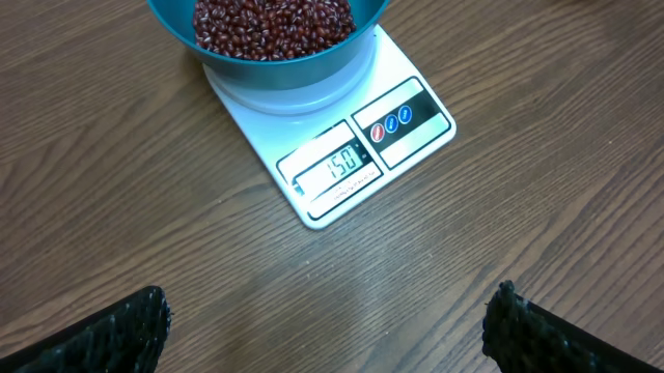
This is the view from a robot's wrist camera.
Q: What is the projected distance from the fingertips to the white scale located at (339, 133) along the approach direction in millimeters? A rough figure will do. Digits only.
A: 192
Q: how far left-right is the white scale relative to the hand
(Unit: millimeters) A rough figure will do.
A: 5 right
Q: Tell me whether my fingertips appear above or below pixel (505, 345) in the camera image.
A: above
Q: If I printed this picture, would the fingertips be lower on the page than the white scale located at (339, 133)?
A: yes
